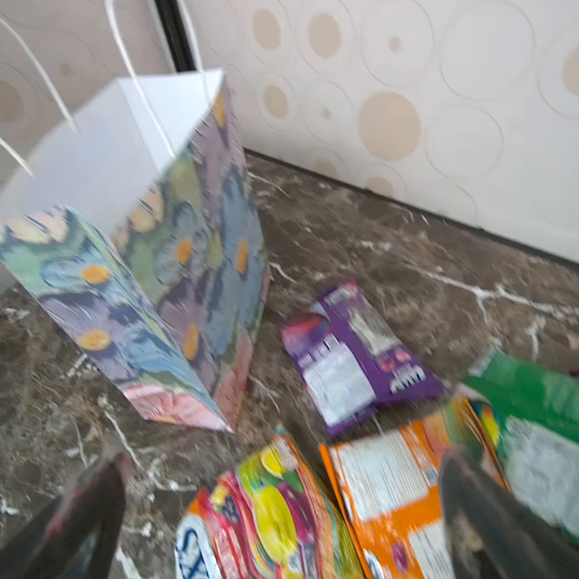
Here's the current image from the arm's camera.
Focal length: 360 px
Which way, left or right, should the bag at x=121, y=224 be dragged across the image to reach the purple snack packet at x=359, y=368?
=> Right
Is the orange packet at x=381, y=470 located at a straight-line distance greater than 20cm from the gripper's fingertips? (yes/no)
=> Yes
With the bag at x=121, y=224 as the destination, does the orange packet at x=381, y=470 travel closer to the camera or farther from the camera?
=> Closer
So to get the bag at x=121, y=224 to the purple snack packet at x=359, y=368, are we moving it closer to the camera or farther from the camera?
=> Farther
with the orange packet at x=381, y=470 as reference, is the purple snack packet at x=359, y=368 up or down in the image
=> Up
